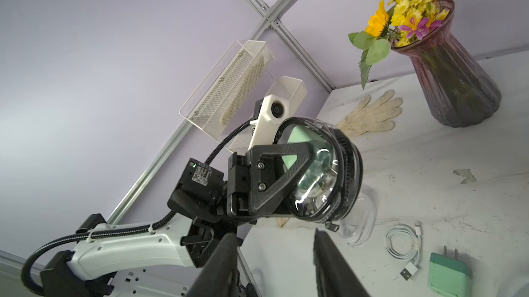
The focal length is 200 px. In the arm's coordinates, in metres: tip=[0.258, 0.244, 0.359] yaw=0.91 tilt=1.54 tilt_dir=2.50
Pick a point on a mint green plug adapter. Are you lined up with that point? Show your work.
Mint green plug adapter: at (449, 272)
Spot straight below the gripper: below the picture
Error right in the picture ≈ 0.033 m
Error up in the picture ≈ 0.095 m
Picture right, in the arm's axes = (cos(yaw), sin(yaw)) = (cos(0.91), sin(0.91)) = (0.614, 0.790)
Picture up, in the arm's axes = (-sin(yaw), cos(yaw)) = (-0.790, 0.614)
Move = error right × picture right + error up × picture up = 0.033 × (0.614, 0.790) + 0.095 × (-0.790, 0.614) = (-0.055, 0.084) m
New position = tip + move = (0.258, 0.244) + (-0.055, 0.084) = (0.203, 0.328) m
Distance to move = √((-0.055)² + 0.084²) = 0.100 m
Lined up (within 0.02 m)? 0.100 ≥ 0.02, so no
